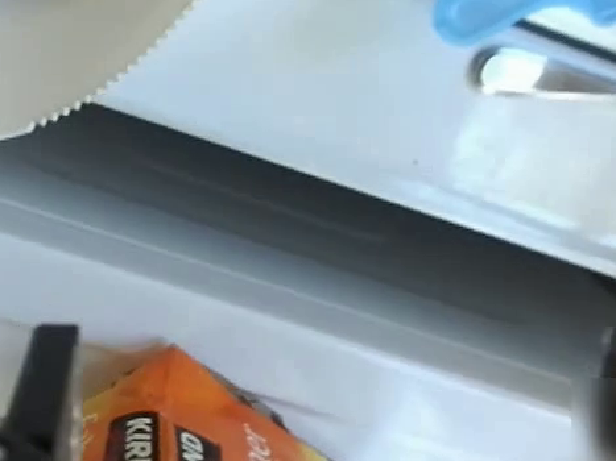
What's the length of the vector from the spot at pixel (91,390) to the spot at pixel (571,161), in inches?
9 in
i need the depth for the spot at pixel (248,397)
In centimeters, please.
44 cm
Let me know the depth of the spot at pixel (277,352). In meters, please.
0.44 m
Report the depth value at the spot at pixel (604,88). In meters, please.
0.42 m
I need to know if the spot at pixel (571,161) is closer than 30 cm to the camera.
nope
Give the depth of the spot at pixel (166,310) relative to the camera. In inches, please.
16 in
